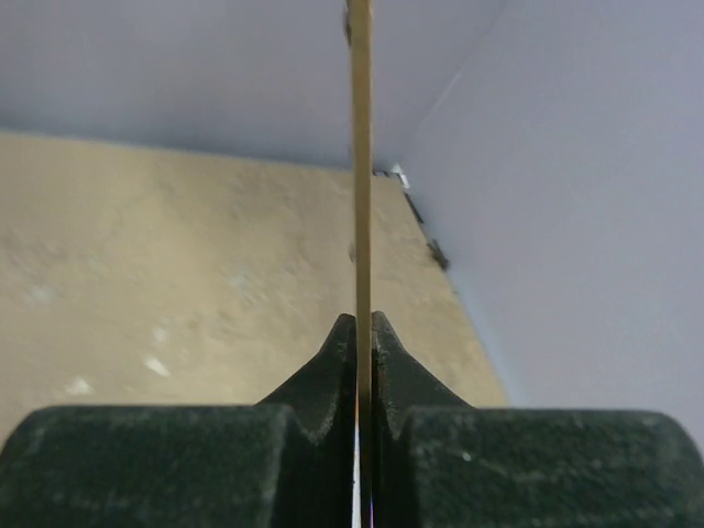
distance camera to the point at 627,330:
0.552 meters
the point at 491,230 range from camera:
0.736 meters
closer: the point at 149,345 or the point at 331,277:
the point at 149,345
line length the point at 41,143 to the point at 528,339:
0.692 meters
